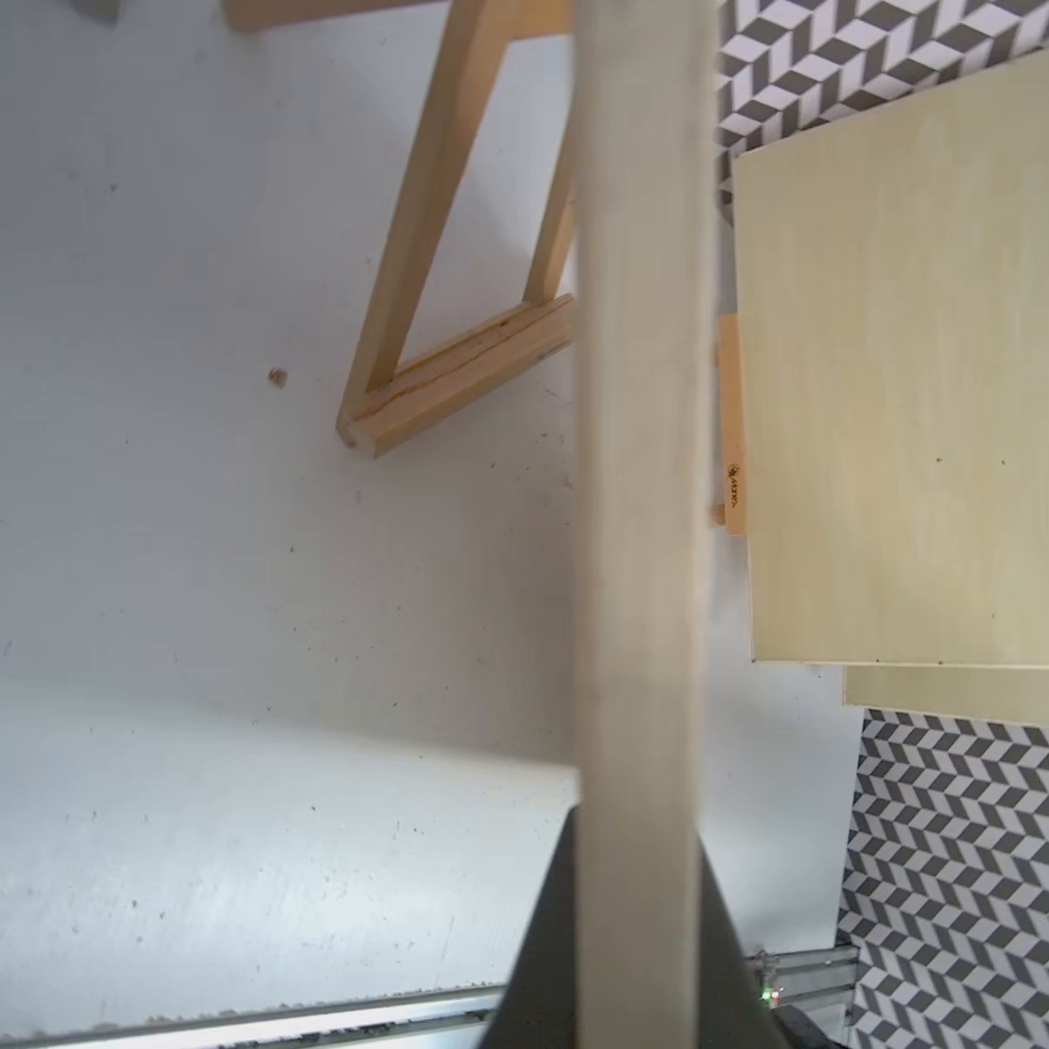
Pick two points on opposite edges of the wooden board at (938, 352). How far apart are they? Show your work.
Physical size: about 45.7 cm
Edges: (932, 88), (947, 665)
Size in pixels = sqrt((947 - 932)^2 + (665 - 88)^2) = 577 px
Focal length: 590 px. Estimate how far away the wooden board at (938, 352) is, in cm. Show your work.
Depth = focal length * physical size / size in pixels = 590 * 45.7 / 577 = 46.7 cm
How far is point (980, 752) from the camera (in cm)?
79.4
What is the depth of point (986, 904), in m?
0.75
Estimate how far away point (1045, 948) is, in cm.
69.7
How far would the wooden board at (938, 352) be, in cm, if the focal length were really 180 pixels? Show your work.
Depth = focal length * physical size / size in pixels = 180 * 45.7 / 577 = 14.3 cm
